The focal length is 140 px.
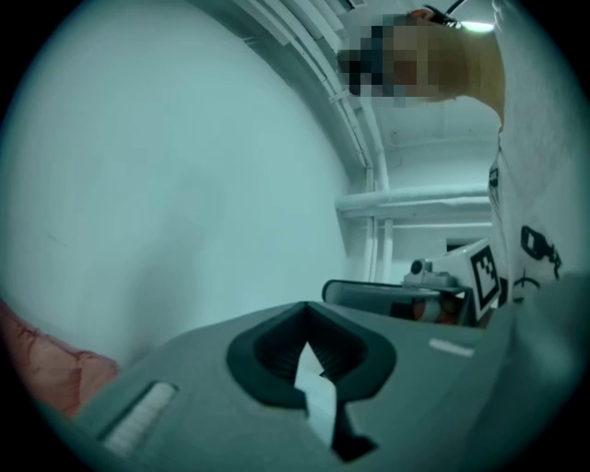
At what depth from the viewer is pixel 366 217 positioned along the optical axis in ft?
5.08

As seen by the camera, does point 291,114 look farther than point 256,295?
Yes

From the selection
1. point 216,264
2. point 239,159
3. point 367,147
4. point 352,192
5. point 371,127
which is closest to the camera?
point 216,264

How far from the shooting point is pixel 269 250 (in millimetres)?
791

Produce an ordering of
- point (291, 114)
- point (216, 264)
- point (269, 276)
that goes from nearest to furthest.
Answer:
point (216, 264) → point (269, 276) → point (291, 114)

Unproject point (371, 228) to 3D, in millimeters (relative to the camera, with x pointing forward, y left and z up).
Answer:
(1518, -832, 65)

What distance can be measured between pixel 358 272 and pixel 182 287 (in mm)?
1735

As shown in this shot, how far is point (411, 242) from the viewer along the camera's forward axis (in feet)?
4.51

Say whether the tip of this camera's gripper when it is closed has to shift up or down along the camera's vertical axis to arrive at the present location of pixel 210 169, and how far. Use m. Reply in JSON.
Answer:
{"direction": "up", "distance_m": 0.342}

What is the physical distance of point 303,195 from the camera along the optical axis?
1.06 metres

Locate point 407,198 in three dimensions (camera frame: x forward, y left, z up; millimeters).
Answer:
(1057, -982, 320)

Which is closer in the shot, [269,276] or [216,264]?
[216,264]

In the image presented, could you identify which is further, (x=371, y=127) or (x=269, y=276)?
(x=371, y=127)

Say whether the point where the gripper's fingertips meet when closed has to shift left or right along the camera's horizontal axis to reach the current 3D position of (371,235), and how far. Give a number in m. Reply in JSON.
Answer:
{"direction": "right", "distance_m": 0.810}

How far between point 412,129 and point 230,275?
9.016 ft

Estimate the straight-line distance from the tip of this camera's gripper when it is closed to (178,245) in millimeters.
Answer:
574

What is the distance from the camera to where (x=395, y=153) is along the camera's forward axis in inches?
63.62

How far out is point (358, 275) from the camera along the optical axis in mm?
1636

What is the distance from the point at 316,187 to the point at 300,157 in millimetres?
307

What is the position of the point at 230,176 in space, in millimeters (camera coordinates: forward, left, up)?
(605, 334, 278)

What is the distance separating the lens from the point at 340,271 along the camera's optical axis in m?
1.61

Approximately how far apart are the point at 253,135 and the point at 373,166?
5.370ft

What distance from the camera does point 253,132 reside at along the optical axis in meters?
0.68

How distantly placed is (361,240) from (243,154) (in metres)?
1.67

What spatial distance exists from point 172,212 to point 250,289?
1.679 feet

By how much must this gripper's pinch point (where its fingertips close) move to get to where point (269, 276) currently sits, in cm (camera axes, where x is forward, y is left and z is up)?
(67.5, 18.5, -19.6)

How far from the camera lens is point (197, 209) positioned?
49.3 centimetres
